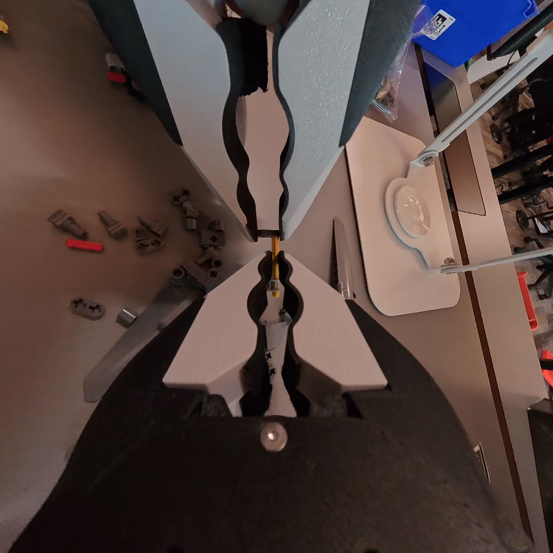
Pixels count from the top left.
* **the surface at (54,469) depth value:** 109 millimeters
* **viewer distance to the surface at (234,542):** 37 millimeters
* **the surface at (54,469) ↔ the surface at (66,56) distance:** 229 millimeters
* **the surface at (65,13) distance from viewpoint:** 145 millimeters
